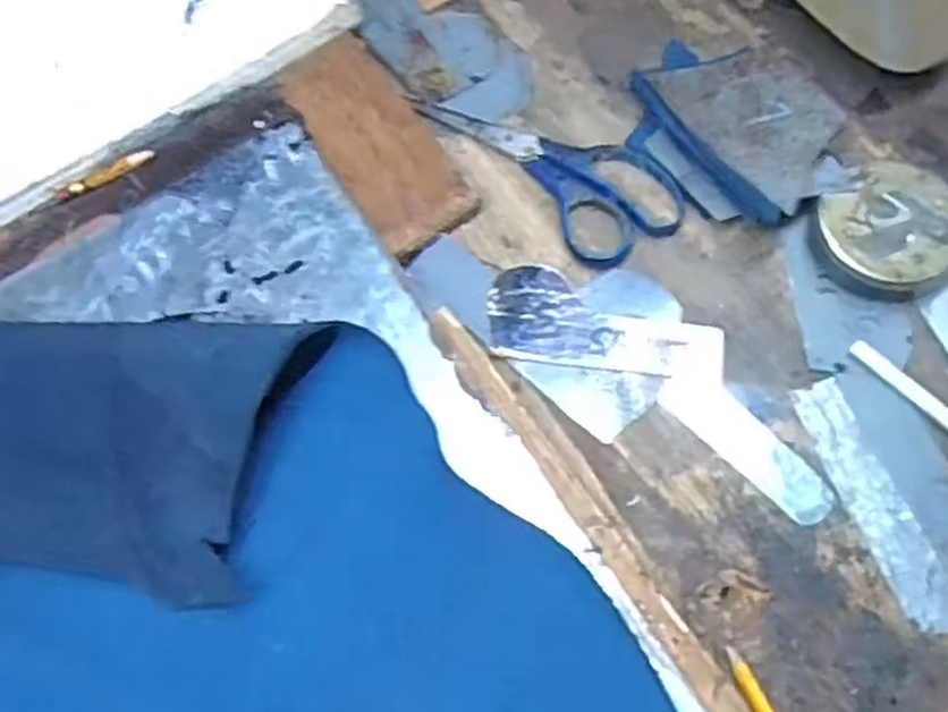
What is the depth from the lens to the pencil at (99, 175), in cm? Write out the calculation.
Edges: (55, 197), (155, 152)
True size across the line of sight ≈ 6.2 cm
Size in pixels = √((155 - 55)² + (197 - 152)²) = 110 px
Focal length ≈ 860 px
Depth = focal length · true size / size in pixels = 860 · 6.2 / 110 = 48.5 cm
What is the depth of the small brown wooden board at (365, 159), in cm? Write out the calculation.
Edges: (312, 51), (439, 234)
True size across the line of sight ≈ 12.8 cm
Size in pixels = √((439 - 312)² + (234 - 51)²) = 223 px
Depth = focal length · true size / size in pixels = 860 · 12.8 / 223 = 49.4 cm
